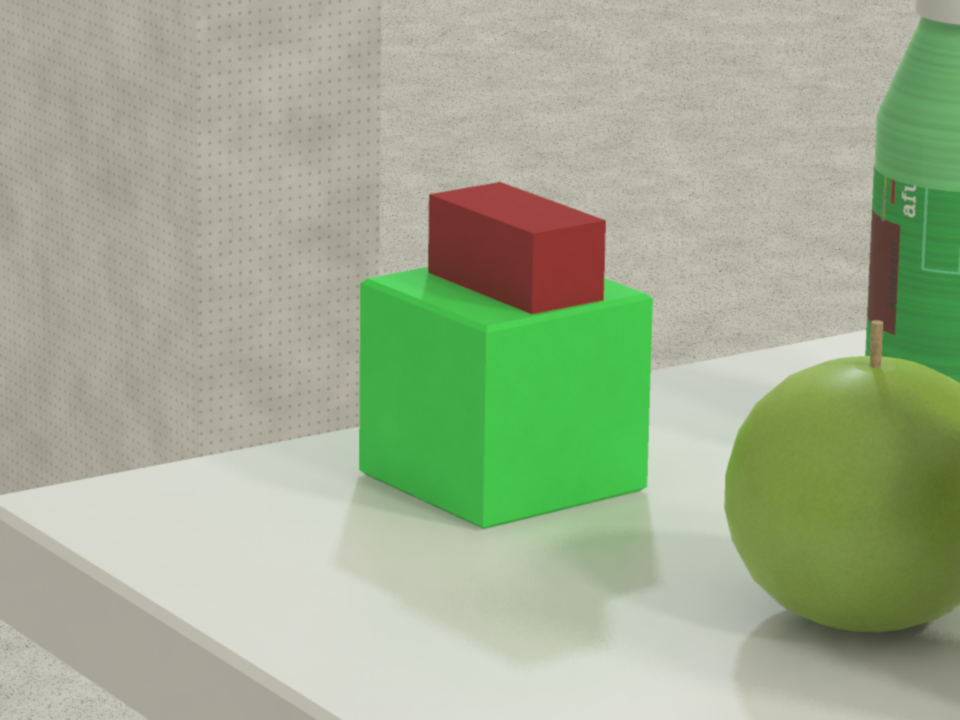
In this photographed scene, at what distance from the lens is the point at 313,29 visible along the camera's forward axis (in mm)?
3210

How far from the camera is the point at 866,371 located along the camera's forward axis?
0.870m

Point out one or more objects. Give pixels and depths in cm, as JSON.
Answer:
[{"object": "block", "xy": [516, 247], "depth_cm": 93.8}]

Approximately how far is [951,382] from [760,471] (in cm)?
4.9

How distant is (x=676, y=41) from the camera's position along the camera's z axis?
5.466 meters

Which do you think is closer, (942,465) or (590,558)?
(942,465)

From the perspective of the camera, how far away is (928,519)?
33.54 inches

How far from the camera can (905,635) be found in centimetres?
88.1

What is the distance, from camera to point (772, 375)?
3.486 feet

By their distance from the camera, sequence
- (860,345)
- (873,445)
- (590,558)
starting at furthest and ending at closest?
1. (860,345)
2. (590,558)
3. (873,445)

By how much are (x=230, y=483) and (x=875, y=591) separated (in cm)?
18.7

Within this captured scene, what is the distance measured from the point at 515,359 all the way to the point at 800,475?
10.2 centimetres

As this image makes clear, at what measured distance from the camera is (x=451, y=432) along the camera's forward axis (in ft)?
3.100

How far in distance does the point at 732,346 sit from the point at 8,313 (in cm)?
90.4

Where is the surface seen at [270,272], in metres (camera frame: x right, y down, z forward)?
(-0.171, -0.072, 3.248)

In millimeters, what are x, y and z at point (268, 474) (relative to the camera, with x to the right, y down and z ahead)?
(-52, 28, 979)

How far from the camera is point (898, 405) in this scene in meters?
0.859

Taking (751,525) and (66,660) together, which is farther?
(66,660)
